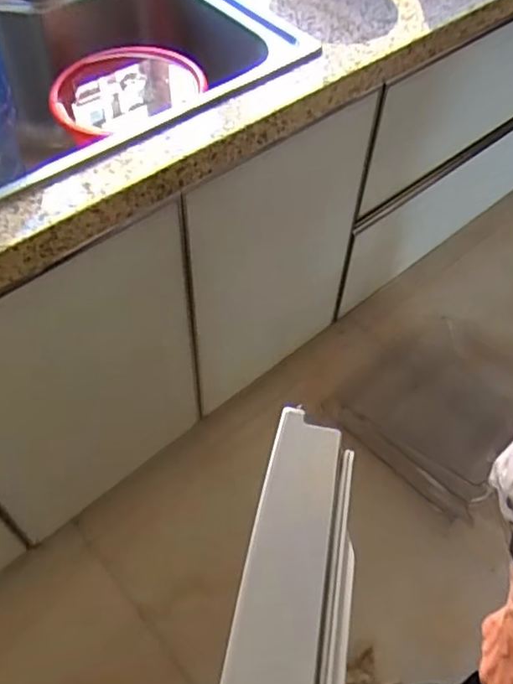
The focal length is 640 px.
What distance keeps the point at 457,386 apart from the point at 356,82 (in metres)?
0.777

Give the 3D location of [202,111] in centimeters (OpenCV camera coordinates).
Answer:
(-6.7, -28.8, 78.6)

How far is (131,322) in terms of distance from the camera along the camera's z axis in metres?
0.975

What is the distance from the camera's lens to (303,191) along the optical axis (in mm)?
1086

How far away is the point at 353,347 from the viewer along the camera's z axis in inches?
57.20

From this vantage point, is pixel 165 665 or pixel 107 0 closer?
pixel 107 0

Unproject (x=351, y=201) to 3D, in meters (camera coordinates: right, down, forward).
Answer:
(0.184, -0.272, 1.215)

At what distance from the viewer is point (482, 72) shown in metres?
1.221

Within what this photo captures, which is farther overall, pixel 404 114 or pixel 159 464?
pixel 159 464

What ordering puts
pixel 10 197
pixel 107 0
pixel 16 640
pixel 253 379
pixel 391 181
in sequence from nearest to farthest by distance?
pixel 10 197
pixel 107 0
pixel 16 640
pixel 391 181
pixel 253 379

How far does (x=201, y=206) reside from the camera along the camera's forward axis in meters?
0.956

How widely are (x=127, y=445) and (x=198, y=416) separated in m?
0.169

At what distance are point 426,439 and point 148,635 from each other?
68.1 cm

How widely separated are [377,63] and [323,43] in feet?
0.278

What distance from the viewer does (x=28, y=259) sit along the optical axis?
67.5cm

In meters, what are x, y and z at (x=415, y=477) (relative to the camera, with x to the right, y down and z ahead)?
(0.315, 0.267, 1.265)

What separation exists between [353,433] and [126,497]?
475 mm

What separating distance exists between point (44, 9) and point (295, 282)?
25.31 inches

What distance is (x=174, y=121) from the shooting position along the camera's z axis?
2.529ft

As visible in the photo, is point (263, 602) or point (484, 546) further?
point (484, 546)

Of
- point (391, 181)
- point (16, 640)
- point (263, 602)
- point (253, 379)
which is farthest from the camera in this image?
point (253, 379)

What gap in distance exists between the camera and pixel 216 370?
1.274m

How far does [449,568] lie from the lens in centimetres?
121.5
